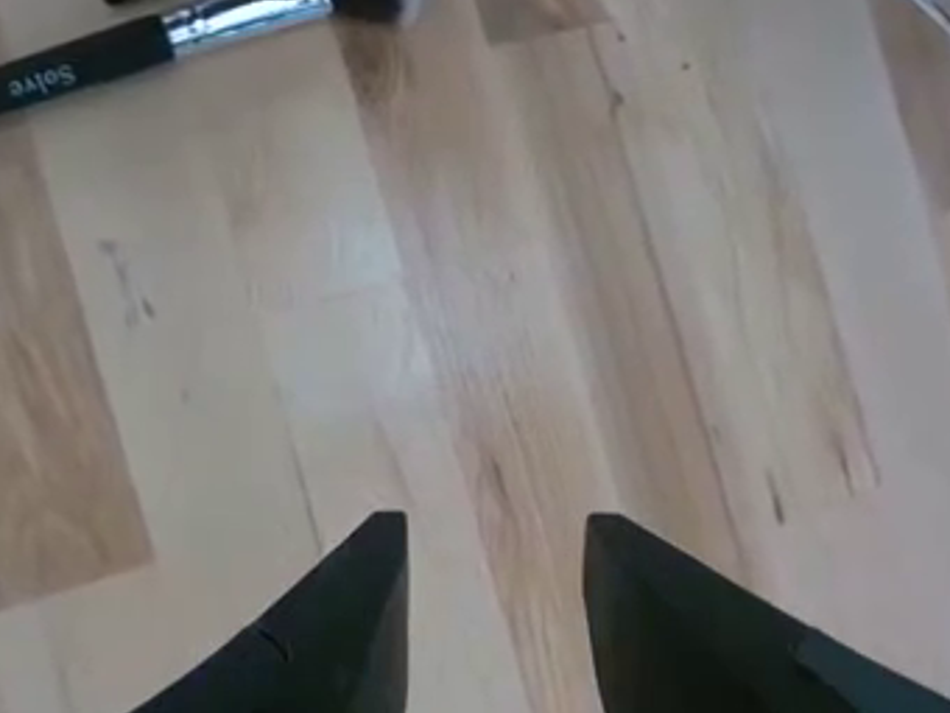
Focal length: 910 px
[request] Pick the silver ferrule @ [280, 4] as your reference: is the long dark handle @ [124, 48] to the left or to the right in the frame?
[reply] left
[request] Picture the gripper moving 30 centimetres forward the way it points: would its fingertips end up past the long dark handle?
[reply] Yes.
